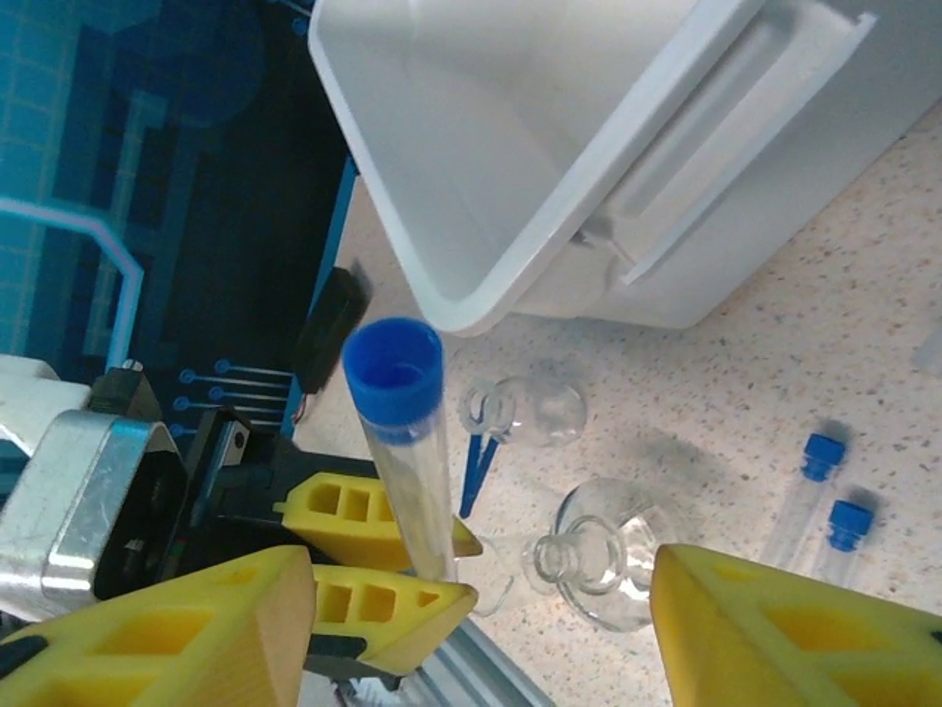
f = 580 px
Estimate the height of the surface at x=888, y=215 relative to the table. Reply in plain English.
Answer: Its height is 0 millimetres.
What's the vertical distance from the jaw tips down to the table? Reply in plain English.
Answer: The tips are 242 millimetres up.
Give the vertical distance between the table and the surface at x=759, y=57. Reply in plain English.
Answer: Its height is 147 millimetres.
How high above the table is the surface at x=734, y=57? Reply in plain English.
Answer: It's 156 millimetres up.
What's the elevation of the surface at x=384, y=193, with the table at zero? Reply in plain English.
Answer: It's 173 millimetres up.
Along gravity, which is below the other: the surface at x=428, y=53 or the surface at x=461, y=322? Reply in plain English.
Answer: The surface at x=428, y=53 is lower.
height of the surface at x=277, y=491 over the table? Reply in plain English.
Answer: It's 232 millimetres up.
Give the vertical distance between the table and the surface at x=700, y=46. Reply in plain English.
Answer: It's 171 millimetres up.
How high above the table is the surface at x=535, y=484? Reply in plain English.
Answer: Its height is 0 millimetres.
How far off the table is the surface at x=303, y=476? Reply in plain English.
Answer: Its height is 224 millimetres.
